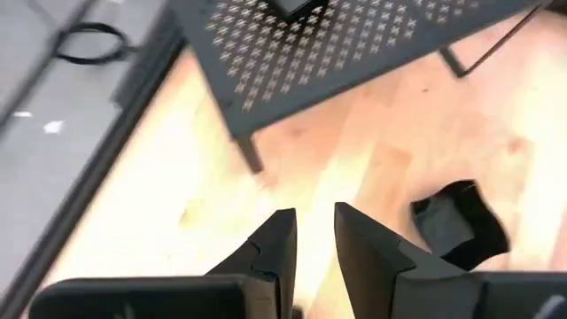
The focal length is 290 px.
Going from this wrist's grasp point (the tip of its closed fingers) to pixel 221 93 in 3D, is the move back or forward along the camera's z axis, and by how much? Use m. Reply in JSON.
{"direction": "forward", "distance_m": 0.109}

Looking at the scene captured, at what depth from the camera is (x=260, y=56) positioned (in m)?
0.23

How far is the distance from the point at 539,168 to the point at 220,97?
405mm

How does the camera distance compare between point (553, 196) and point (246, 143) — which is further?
point (553, 196)

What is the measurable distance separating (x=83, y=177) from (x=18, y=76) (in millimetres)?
1432

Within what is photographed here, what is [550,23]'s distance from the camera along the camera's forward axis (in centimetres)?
41.6

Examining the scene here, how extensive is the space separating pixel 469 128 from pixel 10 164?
1.63 metres

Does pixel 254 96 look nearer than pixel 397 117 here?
Yes

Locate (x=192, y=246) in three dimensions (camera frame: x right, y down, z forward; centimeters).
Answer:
(-11.2, 10.2, 34.4)

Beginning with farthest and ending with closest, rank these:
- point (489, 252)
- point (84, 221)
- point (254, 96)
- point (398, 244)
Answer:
point (84, 221) → point (489, 252) → point (254, 96) → point (398, 244)

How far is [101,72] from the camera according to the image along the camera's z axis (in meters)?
1.31

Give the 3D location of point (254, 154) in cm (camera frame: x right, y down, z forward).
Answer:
(-2.9, -0.7, 26.9)

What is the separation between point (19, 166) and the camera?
3.928 feet

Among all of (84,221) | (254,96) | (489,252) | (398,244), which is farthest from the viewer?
(84,221)

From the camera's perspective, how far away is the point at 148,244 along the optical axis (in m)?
0.34

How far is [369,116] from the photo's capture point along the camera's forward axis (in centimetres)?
38.4

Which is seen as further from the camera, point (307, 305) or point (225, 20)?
point (307, 305)

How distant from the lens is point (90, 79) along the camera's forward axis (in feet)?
4.27

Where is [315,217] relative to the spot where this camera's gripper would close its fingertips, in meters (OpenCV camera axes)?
(0.026, 0.049, 0.242)

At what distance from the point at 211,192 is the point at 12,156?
1366 mm

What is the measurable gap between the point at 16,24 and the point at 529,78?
6.538 ft

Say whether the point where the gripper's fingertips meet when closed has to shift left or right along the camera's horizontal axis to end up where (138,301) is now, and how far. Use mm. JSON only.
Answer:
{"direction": "left", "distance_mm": 29}

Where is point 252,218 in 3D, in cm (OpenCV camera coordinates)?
(-4.2, 6.9, 35.2)

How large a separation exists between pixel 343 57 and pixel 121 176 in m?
0.31

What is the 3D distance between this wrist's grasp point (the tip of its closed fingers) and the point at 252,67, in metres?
0.15

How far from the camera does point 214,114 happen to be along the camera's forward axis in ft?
1.27

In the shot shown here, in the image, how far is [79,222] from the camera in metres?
0.35
